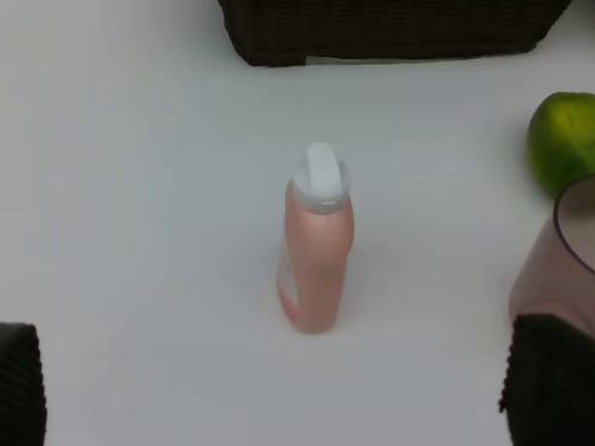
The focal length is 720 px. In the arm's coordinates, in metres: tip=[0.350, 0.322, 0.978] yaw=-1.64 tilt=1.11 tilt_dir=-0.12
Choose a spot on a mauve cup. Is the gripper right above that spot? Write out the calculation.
Mauve cup: at (573, 277)
Where the gripper would land: below the image
Gap right in the image ≈ 0.161 m
Gap up in the image ≈ 0.117 m
Image right, in the arm's axes = (cos(yaw), sin(yaw)) = (cos(-1.64), sin(-1.64)) = (-0.069, -0.998)
Image up, in the arm's axes = (-sin(yaw), cos(yaw)) = (0.998, -0.069)
Move = gap right × image right + gap up × image up = 0.161 × (-0.069, -0.998) + 0.117 × (0.998, -0.069) = (0.106, -0.169) m
Goal = tip + move = (0.350, 0.322) + (0.106, -0.169) = (0.456, 0.153) m
Length of the move = √(0.106² + (-0.169)²) = 0.199 m
Lined up (within 0.02 m)? 0.199 ≥ 0.02, so no
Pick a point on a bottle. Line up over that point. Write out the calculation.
Bottle: at (317, 241)
Where the gripper would land: below the image
Gap right in the image ≈ 0.045 m
Gap up in the image ≈ 0.134 m
Image right, in the arm's axes = (cos(yaw), sin(yaw)) = (cos(-1.64), sin(-1.64)) = (-0.069, -0.998)
Image up, in the arm's axes = (-sin(yaw), cos(yaw)) = (0.998, -0.069)
Move = gap right × image right + gap up × image up = 0.045 × (-0.069, -0.998) + 0.134 × (0.998, -0.069) = (0.131, -0.054) m
Goal = tip + move = (0.350, 0.322) + (0.131, -0.054) = (0.481, 0.268) m
Length of the move = √(0.131² + (-0.054)²) = 0.142 m
Lined up already (within 0.02 m)? 0.142 ≥ 0.02, so no
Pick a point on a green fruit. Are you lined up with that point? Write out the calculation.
Green fruit: at (577, 131)
Where the gripper would land: below the image
Gap right in the image ≈ 0.214 m
Gap up in the image ≈ 0.237 m
Image right, in the arm's axes = (cos(yaw), sin(yaw)) = (cos(-1.64), sin(-1.64)) = (-0.069, -0.998)
Image up, in the arm's axes = (-sin(yaw), cos(yaw)) = (0.998, -0.069)
Move = gap right × image right + gap up × image up = 0.214 × (-0.069, -0.998) + 0.237 × (0.998, -0.069) = (0.222, -0.230) m
Goal = tip + move = (0.350, 0.322) + (0.222, -0.230) = (0.572, 0.092) m
Length of the move = √(0.222² + (-0.230)²) = 0.320 m
Lined up (within 0.02 m)? 0.320 ≥ 0.02, so no
